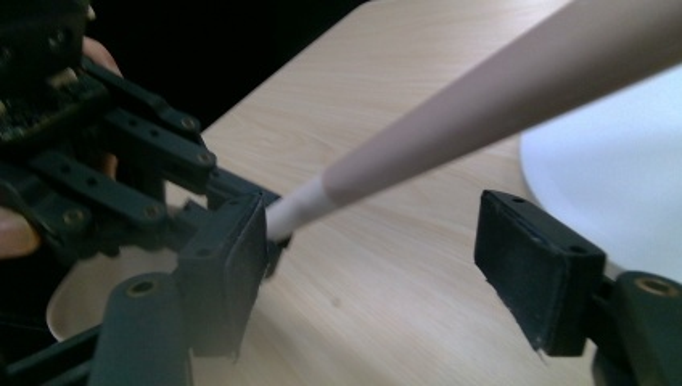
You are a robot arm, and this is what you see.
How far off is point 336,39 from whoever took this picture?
0.579 metres.

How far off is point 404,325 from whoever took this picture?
0.179 metres.

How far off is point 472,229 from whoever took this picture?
0.204 metres.

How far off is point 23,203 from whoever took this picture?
0.120 metres.

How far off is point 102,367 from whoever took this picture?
0.048 metres.

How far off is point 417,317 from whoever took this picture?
0.180 metres.

